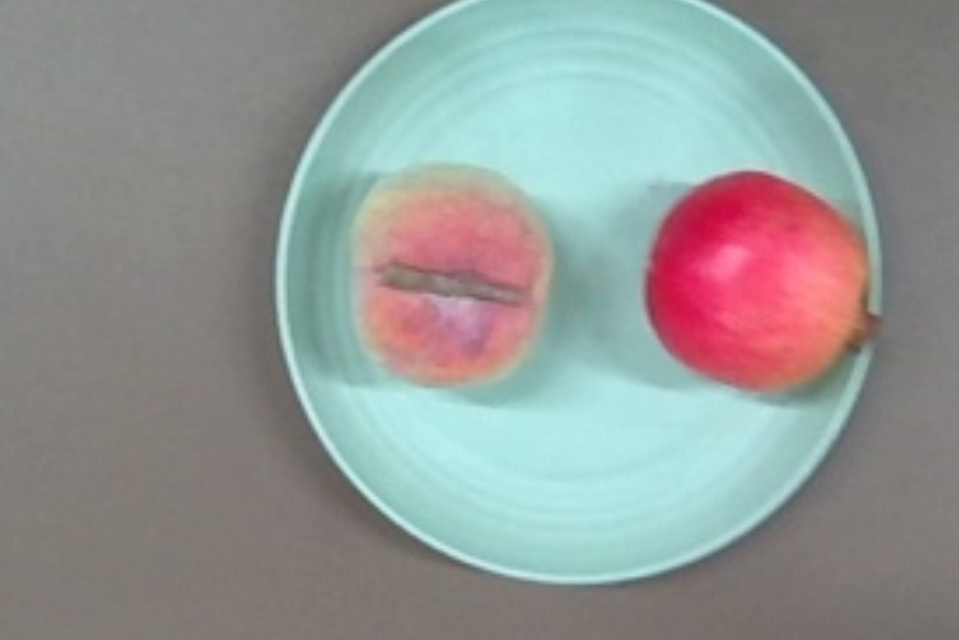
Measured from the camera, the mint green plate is 21.3 in away.
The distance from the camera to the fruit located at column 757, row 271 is 18.2 in.
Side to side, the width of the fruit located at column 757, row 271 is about 3.3 in.
